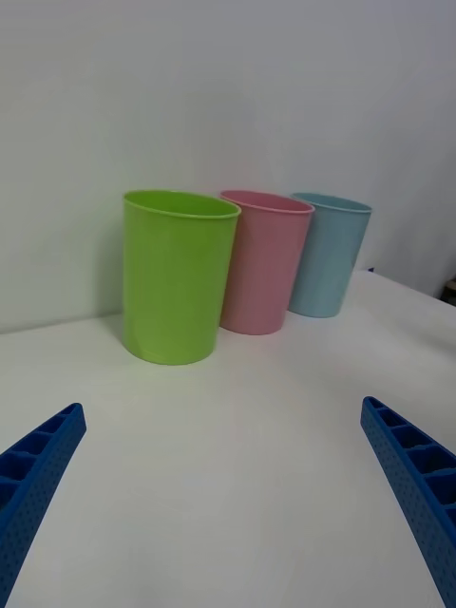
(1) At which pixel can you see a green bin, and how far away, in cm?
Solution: (176, 275), 46.0 cm
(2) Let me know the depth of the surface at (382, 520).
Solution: Approx. 36.0 cm.
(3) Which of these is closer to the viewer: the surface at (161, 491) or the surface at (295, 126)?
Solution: The surface at (161, 491).
